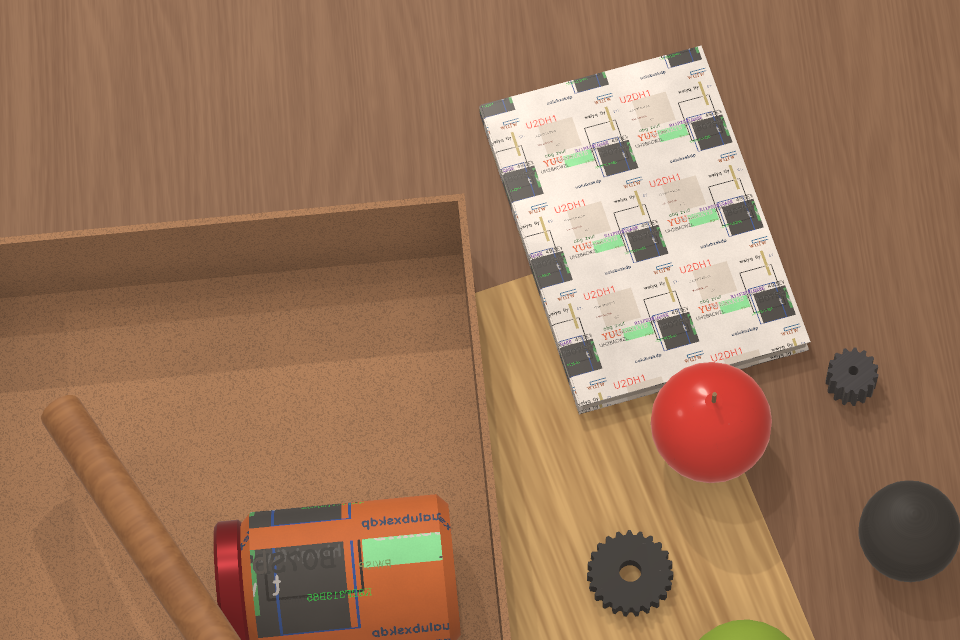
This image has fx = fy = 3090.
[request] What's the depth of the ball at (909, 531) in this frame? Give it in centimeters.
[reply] 170 cm.
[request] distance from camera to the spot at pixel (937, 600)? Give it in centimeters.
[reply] 174 cm.
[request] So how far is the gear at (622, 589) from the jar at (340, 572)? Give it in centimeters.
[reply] 17 cm.
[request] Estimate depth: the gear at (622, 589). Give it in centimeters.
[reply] 174 cm.
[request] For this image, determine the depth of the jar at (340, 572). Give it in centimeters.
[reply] 167 cm.
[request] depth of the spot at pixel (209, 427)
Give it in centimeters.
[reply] 179 cm.
